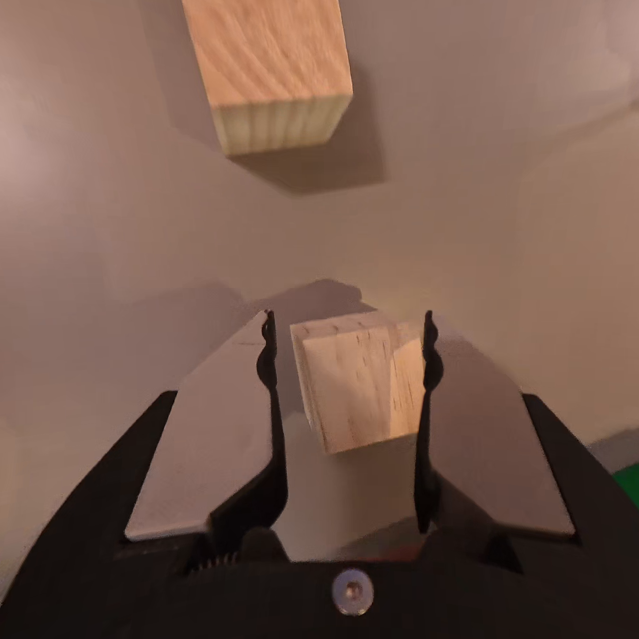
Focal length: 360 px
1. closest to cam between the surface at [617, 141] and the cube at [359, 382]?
the cube at [359, 382]
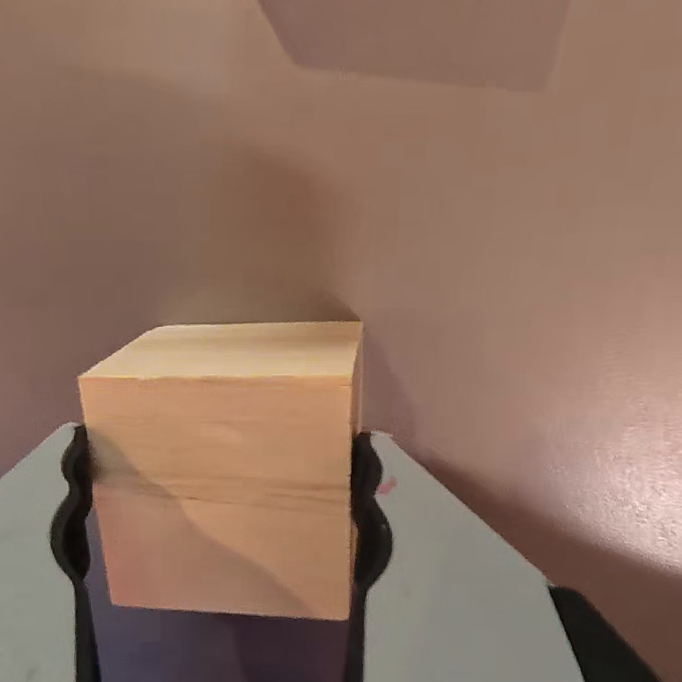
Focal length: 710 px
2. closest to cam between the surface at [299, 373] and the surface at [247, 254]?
the surface at [299, 373]
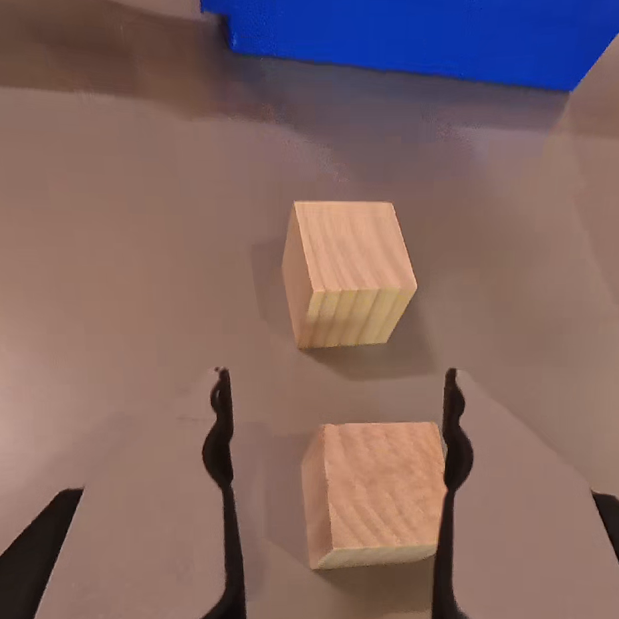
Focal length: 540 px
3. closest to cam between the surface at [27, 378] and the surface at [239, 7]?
the surface at [27, 378]
